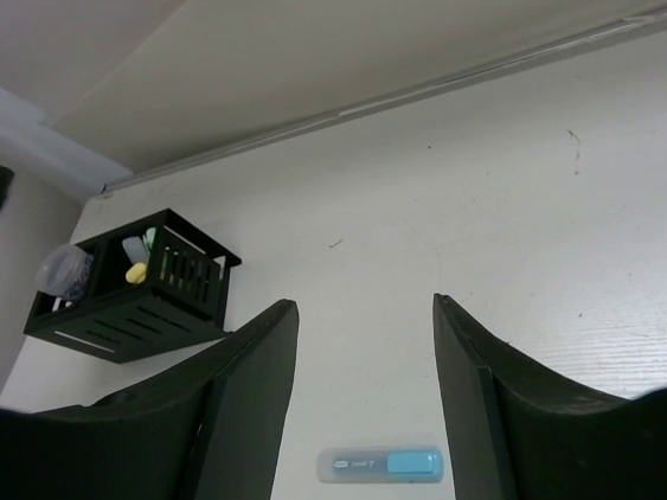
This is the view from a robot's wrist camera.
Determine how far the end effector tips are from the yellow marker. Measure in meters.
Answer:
0.401 metres
